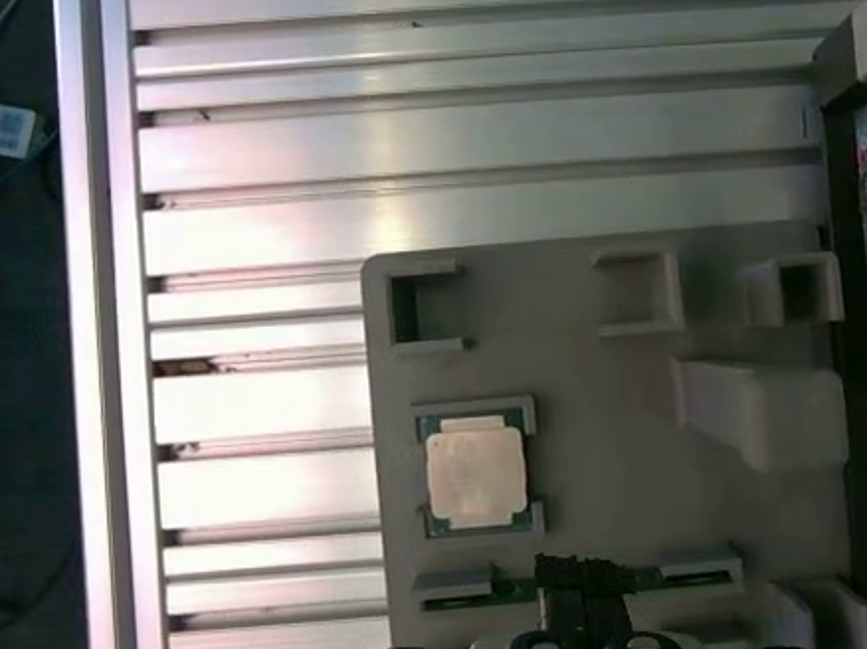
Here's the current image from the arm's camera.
The real-world width of the grey holder block at (786,291) is close to 4.3 centimetres.
Along the camera's viewing axis, the grey holder block at (786,291) is 35.9 centimetres out.
